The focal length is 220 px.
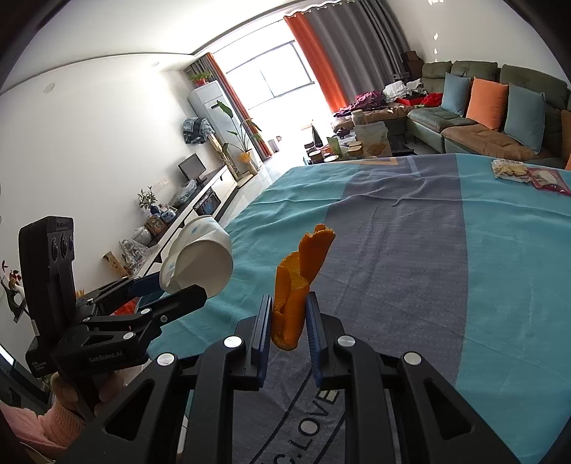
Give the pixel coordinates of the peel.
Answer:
(296,289)

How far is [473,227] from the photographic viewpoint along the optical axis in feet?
0.540

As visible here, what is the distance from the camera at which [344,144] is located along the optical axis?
1.148 metres

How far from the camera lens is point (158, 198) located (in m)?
2.134

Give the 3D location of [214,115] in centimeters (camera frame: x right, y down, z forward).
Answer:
(-116.0, -209.5, 288.1)

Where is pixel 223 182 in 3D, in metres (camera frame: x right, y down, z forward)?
(-0.867, -0.879, 2.800)

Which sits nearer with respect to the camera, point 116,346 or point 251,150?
point 116,346

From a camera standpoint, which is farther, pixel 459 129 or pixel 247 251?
pixel 459 129

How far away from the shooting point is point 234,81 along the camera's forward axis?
3180 millimetres

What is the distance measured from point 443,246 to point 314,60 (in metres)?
3.769

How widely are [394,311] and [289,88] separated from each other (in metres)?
4.289

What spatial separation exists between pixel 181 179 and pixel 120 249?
4.286ft

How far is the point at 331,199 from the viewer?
309mm

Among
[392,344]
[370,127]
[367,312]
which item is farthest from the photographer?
[370,127]

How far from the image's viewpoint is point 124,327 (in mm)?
102

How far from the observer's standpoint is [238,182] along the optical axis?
10.541 feet

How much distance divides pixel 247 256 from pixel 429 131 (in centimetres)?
193.6

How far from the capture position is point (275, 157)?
3591 mm
